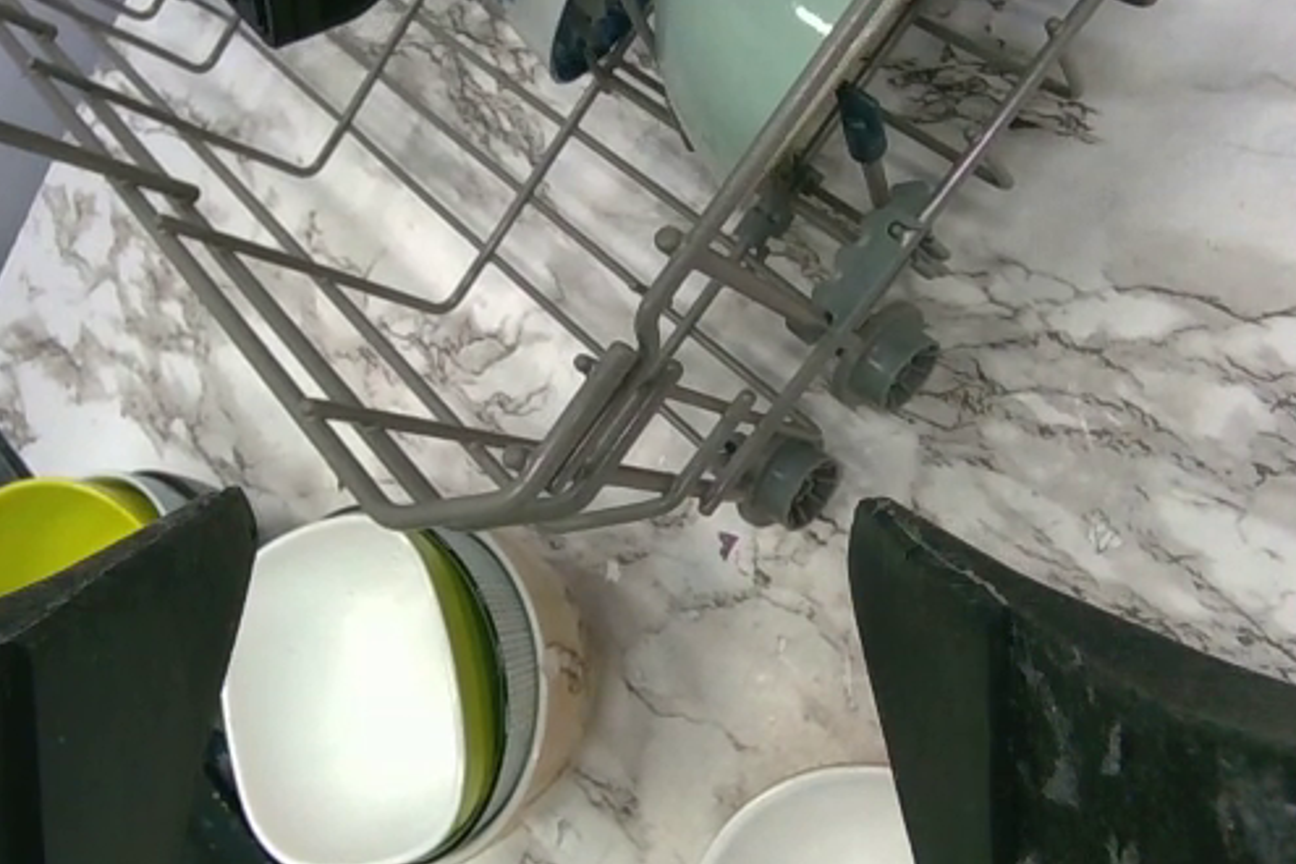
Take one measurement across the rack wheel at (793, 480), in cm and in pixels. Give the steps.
Real size ≈ 2.7 cm
Opposite edges: (771, 525), (811, 445)
Apparent size = √((811 − 771)² + (525 − 445)²) = 89 px
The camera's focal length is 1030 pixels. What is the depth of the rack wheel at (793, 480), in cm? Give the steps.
Distance from the camera = focal length × real size / apparent size = 1030 × 2.7 / 89 = 31.2 cm
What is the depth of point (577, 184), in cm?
40.9
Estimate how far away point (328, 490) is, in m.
0.46
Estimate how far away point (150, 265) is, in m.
0.56
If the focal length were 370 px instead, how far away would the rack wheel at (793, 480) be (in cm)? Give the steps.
Distance from the camera = focal length × real size / apparent size = 370 × 2.7 / 89 = 11.2 cm
